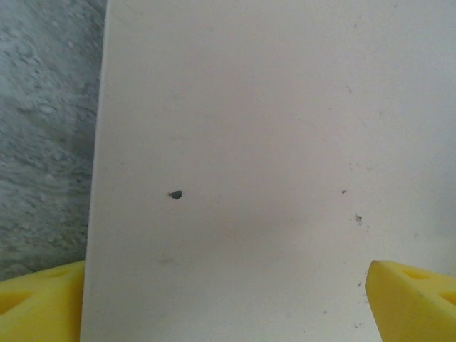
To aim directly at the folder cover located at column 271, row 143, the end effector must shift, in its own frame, up.
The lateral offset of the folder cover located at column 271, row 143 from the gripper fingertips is 15 millimeters right.
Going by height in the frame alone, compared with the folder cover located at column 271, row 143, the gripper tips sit lower.
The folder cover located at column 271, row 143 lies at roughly 120 millimeters from the camera.
